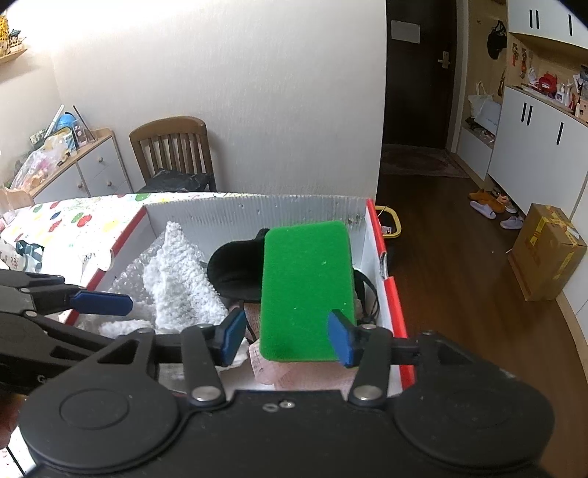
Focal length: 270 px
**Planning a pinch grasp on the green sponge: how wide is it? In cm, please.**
6.4

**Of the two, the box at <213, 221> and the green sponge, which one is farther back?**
box

